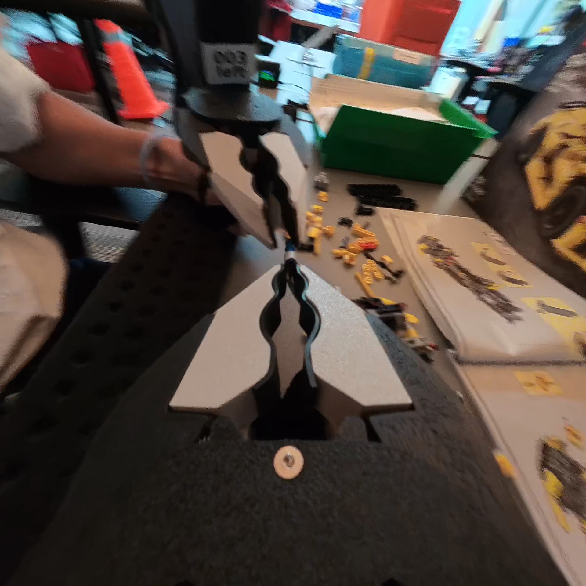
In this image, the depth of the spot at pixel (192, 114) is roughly 180mm.
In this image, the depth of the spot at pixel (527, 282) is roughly 323mm.
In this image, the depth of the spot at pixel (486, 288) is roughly 309mm.
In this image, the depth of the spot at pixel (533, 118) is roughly 363mm.
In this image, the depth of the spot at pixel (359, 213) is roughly 379mm.
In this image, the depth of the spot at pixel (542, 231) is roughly 349mm.
